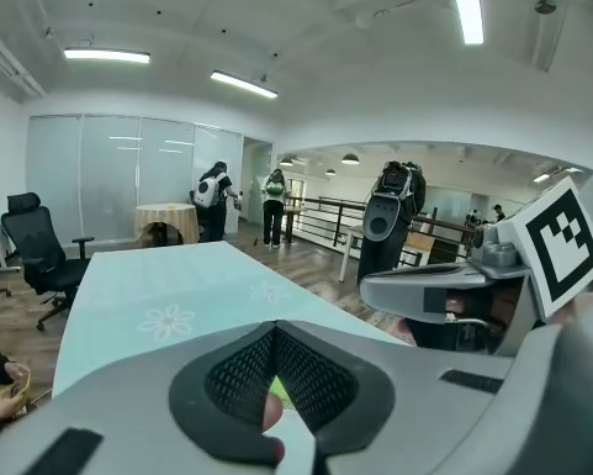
The direct distance between the surface at column 159, row 93 and the surface at column 345, row 179 works out to 4.36 m.
The camera depth at the surface at column 233, row 128 is 3.62 m.
Seen from the camera, the surface at column 159, row 93 lies at a depth of 2.32 m.
